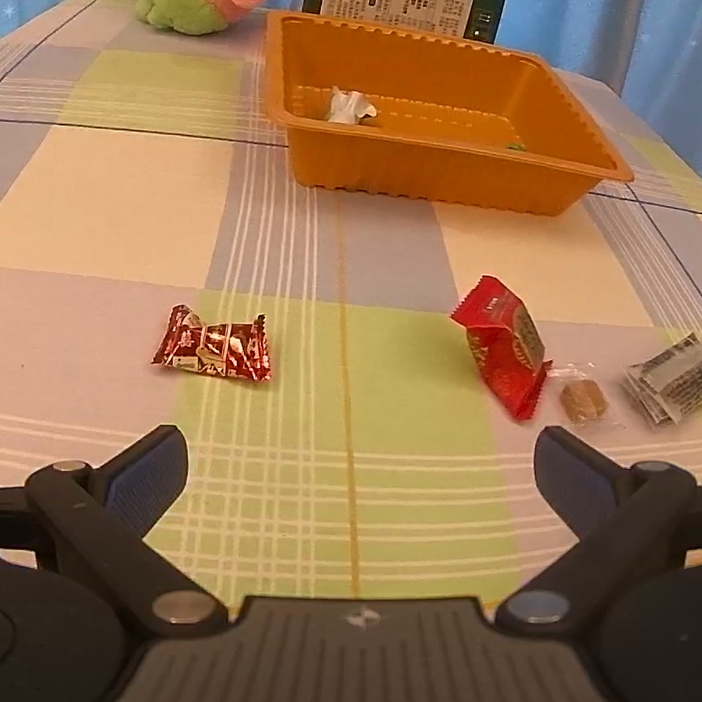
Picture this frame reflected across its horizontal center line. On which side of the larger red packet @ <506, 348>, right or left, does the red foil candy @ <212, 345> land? Left.
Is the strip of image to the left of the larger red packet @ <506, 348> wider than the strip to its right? Yes.
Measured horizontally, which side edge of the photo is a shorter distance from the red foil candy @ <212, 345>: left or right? Left.
